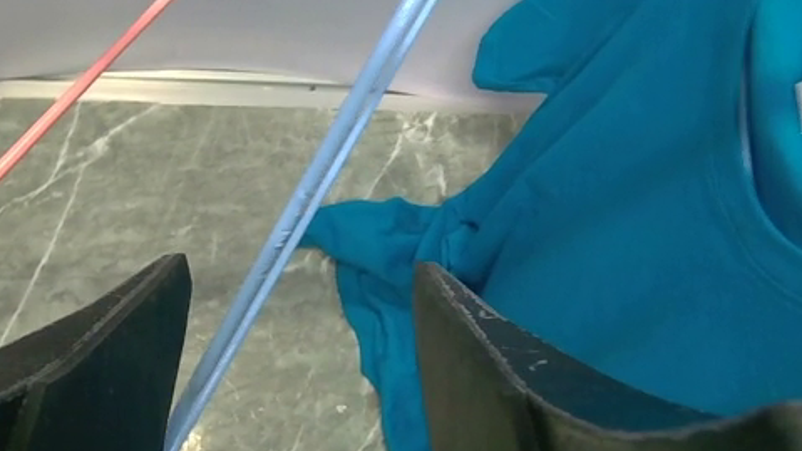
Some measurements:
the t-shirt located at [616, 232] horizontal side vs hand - right
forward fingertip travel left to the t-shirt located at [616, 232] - 127 mm
